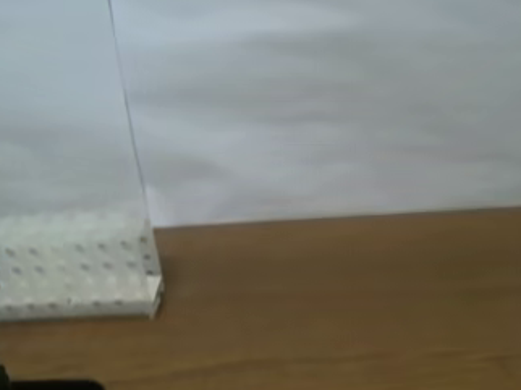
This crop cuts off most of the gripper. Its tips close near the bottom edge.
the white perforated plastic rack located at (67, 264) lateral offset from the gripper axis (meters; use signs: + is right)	-0.209
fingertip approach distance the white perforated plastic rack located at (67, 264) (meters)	0.307
